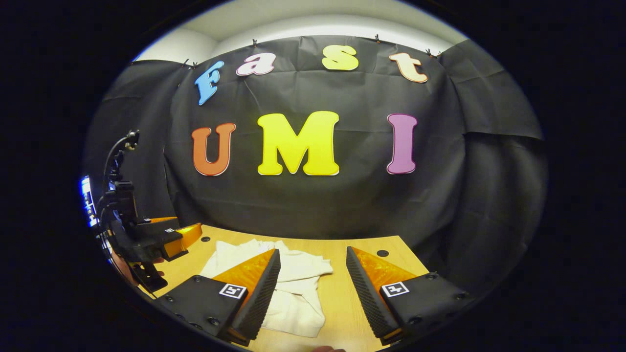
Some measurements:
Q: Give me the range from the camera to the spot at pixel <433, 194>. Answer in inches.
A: Approx. 24.3 inches.
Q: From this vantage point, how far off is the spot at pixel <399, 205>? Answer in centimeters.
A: Approx. 66.1 centimeters.
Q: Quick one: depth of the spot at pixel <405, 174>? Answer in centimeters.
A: Approx. 62.9 centimeters.
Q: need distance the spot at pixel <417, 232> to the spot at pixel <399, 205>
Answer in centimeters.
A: Approx. 23.9 centimeters.
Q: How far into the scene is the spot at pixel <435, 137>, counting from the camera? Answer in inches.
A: Approx. 22.5 inches.
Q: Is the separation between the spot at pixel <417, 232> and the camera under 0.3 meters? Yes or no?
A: No.
